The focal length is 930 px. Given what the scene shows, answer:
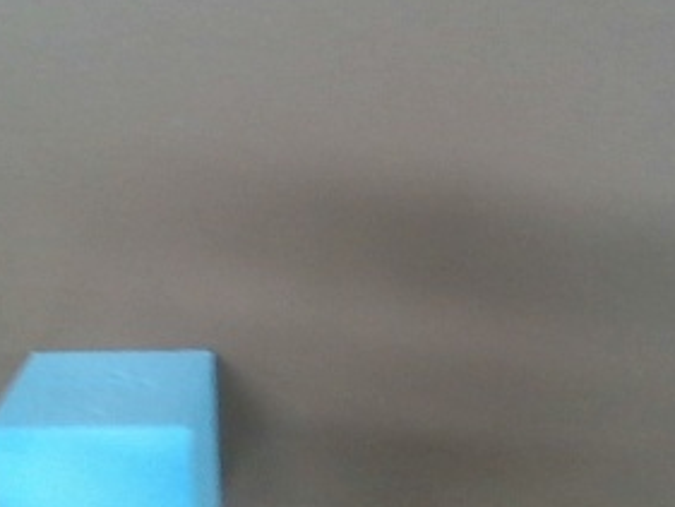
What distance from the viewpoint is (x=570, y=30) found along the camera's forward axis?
29.6 cm

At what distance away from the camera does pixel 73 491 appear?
0.873 feet

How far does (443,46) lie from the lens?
29.5 cm

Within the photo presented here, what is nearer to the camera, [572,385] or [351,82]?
[351,82]

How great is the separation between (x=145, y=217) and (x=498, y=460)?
15.1 cm

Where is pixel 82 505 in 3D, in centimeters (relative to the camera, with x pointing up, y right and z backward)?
(-7.4, -7.4, -26.8)

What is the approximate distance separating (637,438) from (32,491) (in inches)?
8.21

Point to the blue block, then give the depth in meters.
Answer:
(102, 481), 0.266 meters

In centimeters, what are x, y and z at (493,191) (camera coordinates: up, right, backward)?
(2.0, 5.1, -30.8)

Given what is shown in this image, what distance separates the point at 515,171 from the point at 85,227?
5.59 inches

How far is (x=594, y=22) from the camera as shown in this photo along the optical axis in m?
0.29

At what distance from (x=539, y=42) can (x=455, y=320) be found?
9.6 centimetres

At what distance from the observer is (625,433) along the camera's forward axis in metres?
0.33

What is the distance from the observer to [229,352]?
0.32 meters

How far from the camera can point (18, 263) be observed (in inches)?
12.04

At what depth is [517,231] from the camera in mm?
312

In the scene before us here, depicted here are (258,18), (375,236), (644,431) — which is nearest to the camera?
(258,18)

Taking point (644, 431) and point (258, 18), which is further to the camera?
point (644, 431)
